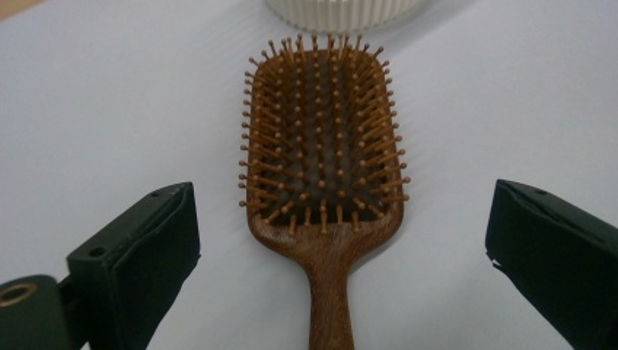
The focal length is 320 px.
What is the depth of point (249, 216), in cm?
16.3
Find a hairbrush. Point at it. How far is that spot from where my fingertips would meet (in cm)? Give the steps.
Where the fingertips would meet: pixel (336, 196), depth ≈ 11.4 cm
Hairbrush: pixel (322, 183), depth ≈ 15.7 cm
Ahead = object depth - fingertip depth = 15.7 - 11.4 = 4.3 cm
Right of the fingertips ≈ -0.3 cm
Down from the fingertips ≈ -0.4 cm
Distance = √(ahead² + right² + down²) = √(4.3² + (-0.3)² + (-0.4)²) = 4.3 cm
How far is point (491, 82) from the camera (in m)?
0.203
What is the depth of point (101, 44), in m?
0.248
